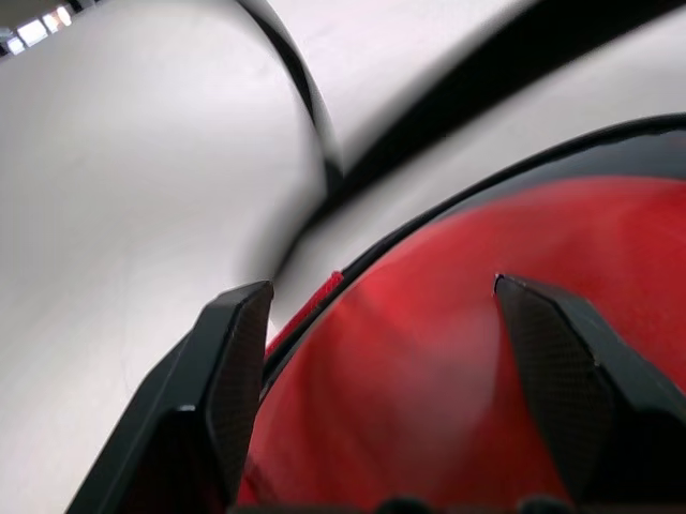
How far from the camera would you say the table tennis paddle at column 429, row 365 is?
10.5 cm
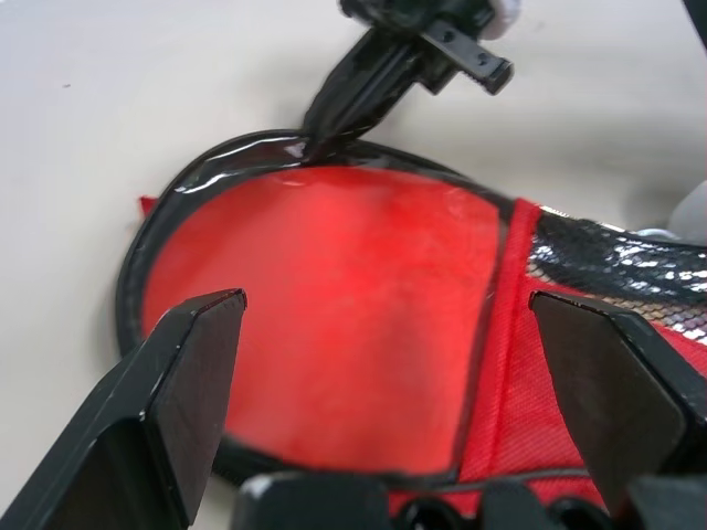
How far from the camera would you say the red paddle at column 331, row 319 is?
18.6 cm
